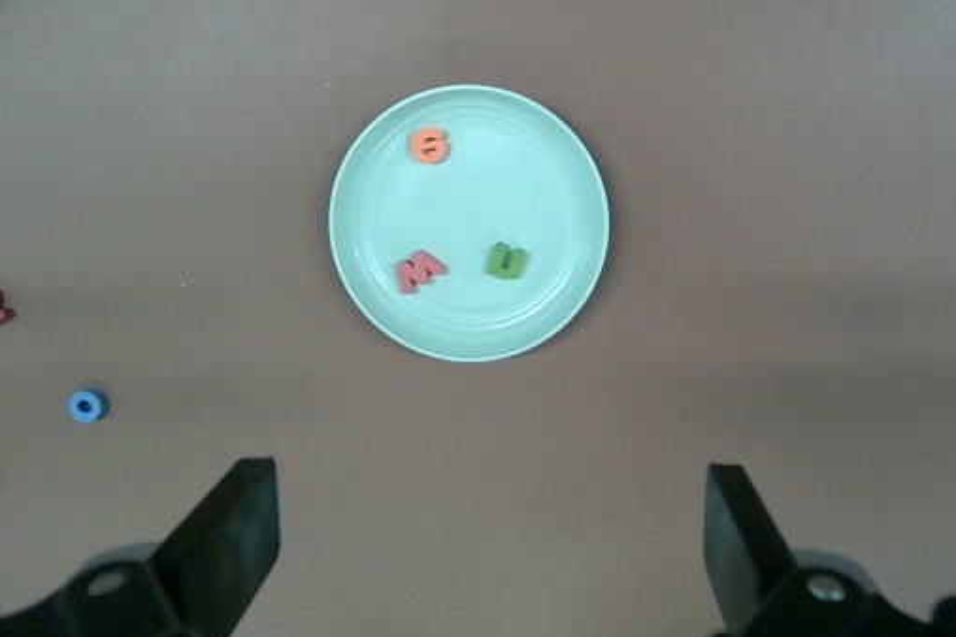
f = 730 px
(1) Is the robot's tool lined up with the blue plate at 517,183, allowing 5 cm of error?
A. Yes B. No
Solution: A
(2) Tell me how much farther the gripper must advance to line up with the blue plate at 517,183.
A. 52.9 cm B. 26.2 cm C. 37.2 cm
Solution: C
